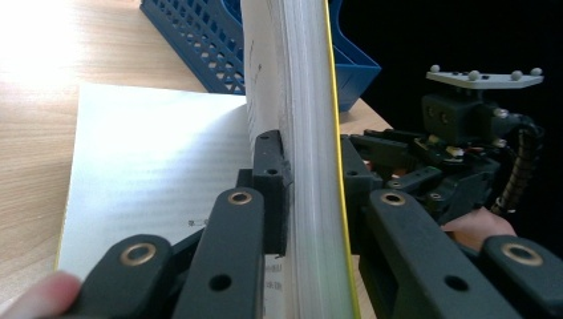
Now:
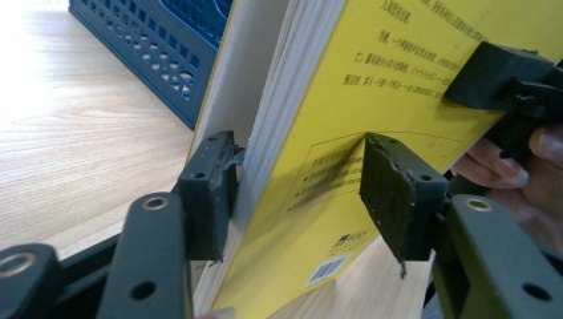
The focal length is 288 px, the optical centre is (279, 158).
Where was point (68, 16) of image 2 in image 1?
[139, 13]
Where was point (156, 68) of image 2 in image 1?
[212, 67]
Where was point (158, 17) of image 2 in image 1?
[220, 21]
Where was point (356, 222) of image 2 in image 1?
hidden
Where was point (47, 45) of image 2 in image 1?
[120, 39]
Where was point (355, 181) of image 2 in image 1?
hidden
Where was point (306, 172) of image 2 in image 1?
hidden
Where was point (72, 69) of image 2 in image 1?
[139, 62]
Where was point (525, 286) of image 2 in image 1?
on the gripper
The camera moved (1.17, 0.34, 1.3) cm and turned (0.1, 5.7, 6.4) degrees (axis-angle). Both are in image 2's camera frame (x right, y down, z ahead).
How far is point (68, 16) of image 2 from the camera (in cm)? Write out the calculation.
Same point in image 1: (139, 13)
Lens distortion: small
Corrected for the turn = (139, 13) rotated by (-0.1, -5.7, -6.4) degrees = (85, 24)
Parallax in x = 85 - 68 = 17 px
Pixels from centre = 85 - 279 = -194 px
Depth = (focal length * move right - pixels from centre * move ahead) / parallax = (288 * 1.17 - (-194) * 1.3) / 17 = (336.96 - (-252.2)) / 17 = 589.16 / 17 = 34.7 cm
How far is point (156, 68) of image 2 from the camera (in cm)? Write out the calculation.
Same point in image 1: (212, 67)
Lens distortion: small
Corrected for the turn = (212, 67) rotated by (-0.1, -5.7, -6.4) degrees = (171, 75)
Parallax in x = 171 - 156 = 15 px
Pixels from centre = 171 - 279 = -108 px
Depth = (focal length * move right - pixels from centre * move ahead) / parallax = (288 * 1.17 - (-108) * 1.3) / 15 = (336.96 - (-140.4)) / 15 = 477.36 / 15 = 31.8 cm
